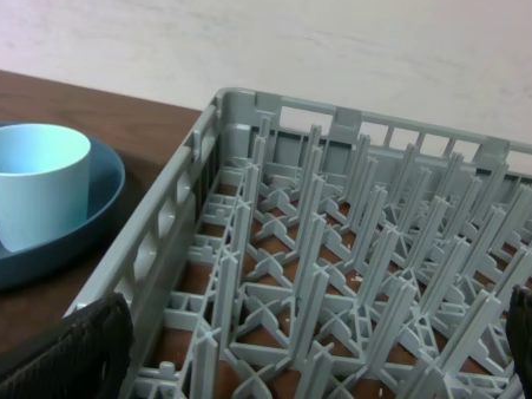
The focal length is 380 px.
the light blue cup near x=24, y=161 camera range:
29.0 cm.
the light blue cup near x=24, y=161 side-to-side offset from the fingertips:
Left 22.0 cm.
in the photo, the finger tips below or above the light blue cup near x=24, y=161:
Below.
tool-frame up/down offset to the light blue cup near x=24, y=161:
Down 3.3 cm.
